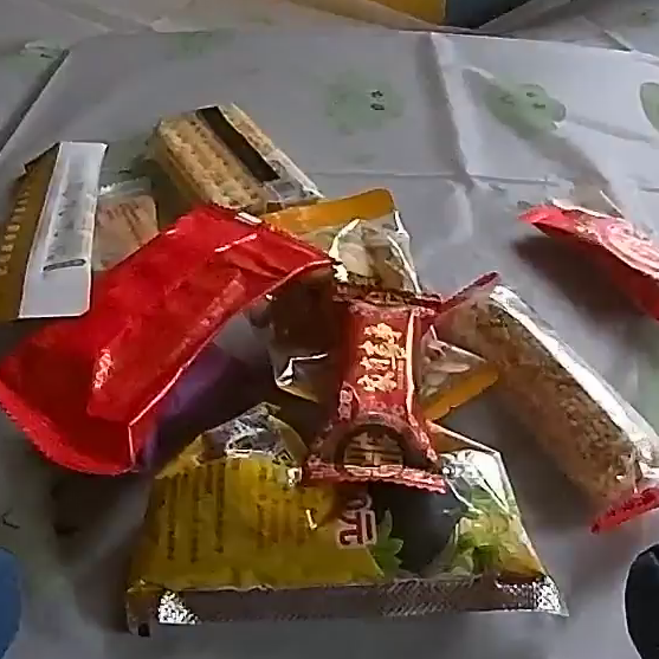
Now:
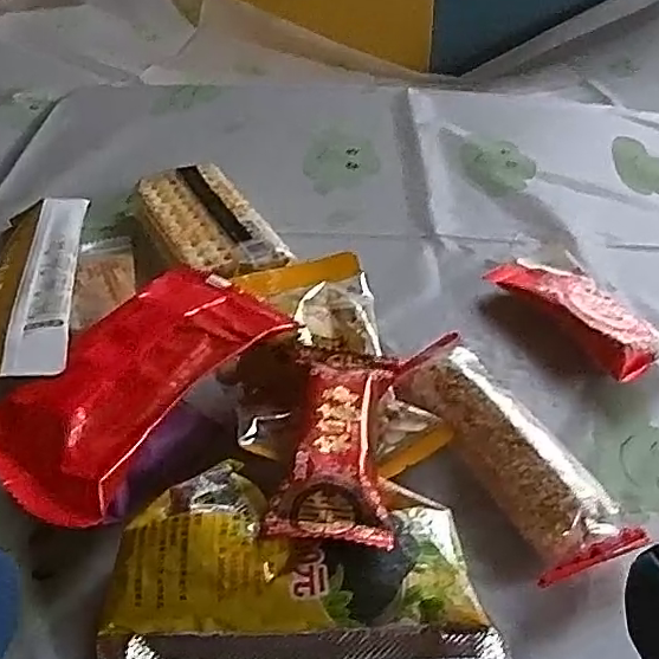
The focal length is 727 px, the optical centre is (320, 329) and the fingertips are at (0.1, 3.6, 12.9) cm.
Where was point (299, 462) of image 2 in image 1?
[343, 402]
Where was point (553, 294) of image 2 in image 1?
[591, 234]
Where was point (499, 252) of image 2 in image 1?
[532, 193]
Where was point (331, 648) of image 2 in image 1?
[378, 601]
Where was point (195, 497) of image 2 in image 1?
[231, 442]
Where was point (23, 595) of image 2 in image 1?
[41, 560]
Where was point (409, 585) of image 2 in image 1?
[462, 531]
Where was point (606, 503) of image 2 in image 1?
[658, 446]
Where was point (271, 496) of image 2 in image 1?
[312, 439]
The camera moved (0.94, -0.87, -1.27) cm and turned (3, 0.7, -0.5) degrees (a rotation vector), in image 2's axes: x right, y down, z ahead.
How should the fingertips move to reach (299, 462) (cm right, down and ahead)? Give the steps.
Match in image 1: (343, 402)
Lens distortion: small
Without the rotation = (343, 402) rotated by (-3, -0.7, 0.5) degrees = (333, 441)
Shift in x = 333 − 299 = 34 px
Pixels from centre = 333 − 320 = 13 px
Depth = (focal length × move right − pixels from centre × move ahead) / shift = (727 × 0.94 − 13 × (-1.27)) / 34 = (683.38 − (-16.51)) / 34 = 699.89 / 34 = 20.6 cm
Right of the camera = (x − centre x) × depth / focal length = (299 − 320) × 20.6 / 727 = -0.6 cm
Down from the camera = (y − centre y) × depth / focal length = (462 − 329) × 20.6 / 727 = 3.8 cm
From the fingertips = (right, down, depth) − fingertips = (-0.6, 3.8, 20.6) − (0.1, 3.6, 12.9) = (-0.7, 0.2, 7.7) cm
Between the fingers? no
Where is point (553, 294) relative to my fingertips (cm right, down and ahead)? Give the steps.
Match in image 1: (591, 234)
Lens distortion: too large to triangulate
Estimated depth ≈ 31.3 cm
Right of the camera ≈ 10.4 cm
Down from the camera ≈ -1.6 cm
From the fingertips = (right, down, depth) − fingertips = (10.4, -1.6, 31.3) − (0.1, 3.6, 12.9) = (10.3, -5.2, 18.4) cm
Between the fingers? no
